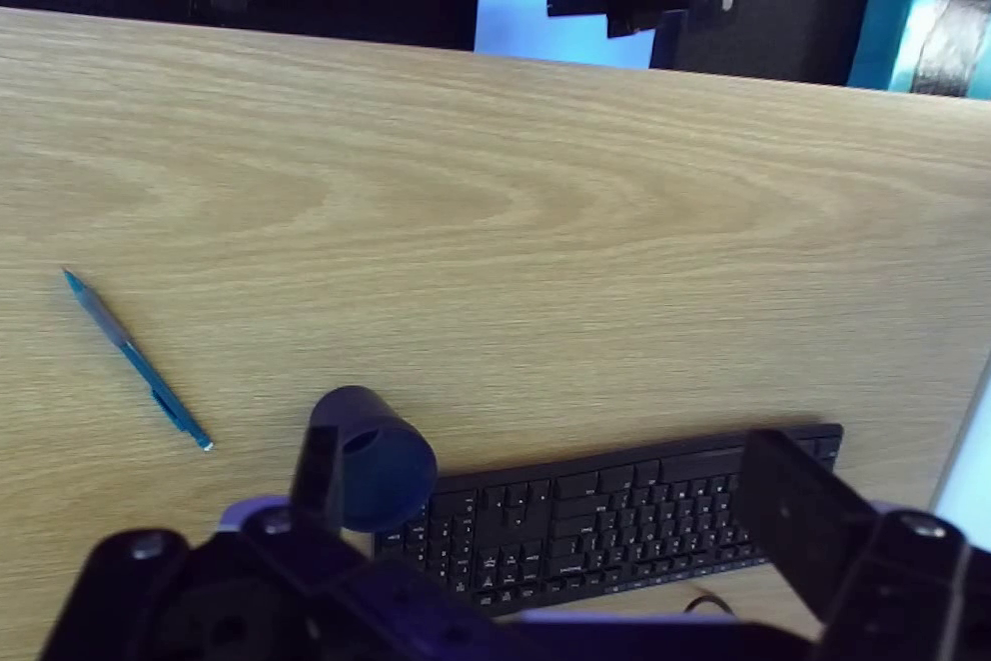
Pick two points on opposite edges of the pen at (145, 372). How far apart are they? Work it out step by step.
Actual size ≈ 14.4 cm
Edges: (64, 268), (207, 450)
Size in pixels = √((207 - 64)² + (450 - 268)²) = 231 px
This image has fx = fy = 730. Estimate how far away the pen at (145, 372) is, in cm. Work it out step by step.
Depth = focal length · actual size / size in pixels = 730 · 14.4 / 231 = 45.5 cm
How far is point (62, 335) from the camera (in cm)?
43.7
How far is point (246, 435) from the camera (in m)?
0.497
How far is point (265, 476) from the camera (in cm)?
51.4
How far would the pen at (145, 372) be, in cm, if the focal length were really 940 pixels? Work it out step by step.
Depth = focal length · actual size / size in pixels = 940 · 14.4 / 231 = 58.6 cm
